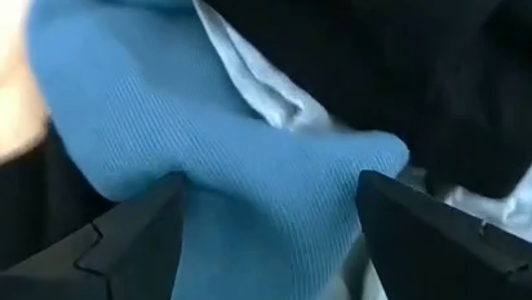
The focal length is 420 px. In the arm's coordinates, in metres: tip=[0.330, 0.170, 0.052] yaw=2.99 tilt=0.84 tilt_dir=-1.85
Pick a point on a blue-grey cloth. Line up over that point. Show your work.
Blue-grey cloth: at (240, 151)
Spot straight below the gripper: (268, 188)
Error right in the image ≈ -0.008 m
Error up in the image ≈ 0.009 m
Image right, in the arm's axes = (cos(yaw), sin(yaw)) = (cos(2.99), sin(2.99)) = (-0.989, 0.151)
Image up, in the arm's axes = (-sin(yaw), cos(yaw)) = (-0.151, -0.989)
Move = error right * image right + error up * image up = -0.008 * (-0.989, 0.151) + 0.009 * (-0.151, -0.989) = (0.007, -0.010) m
Target = tip + move = (0.330, 0.170) + (0.007, -0.010) = (0.337, 0.160) m
Length of the move = sqrt(0.007^2 + (-0.010)^2) = 0.012 m
Lined up to begin with (within 0.02 m)? 0.012 < 0.02, so yes
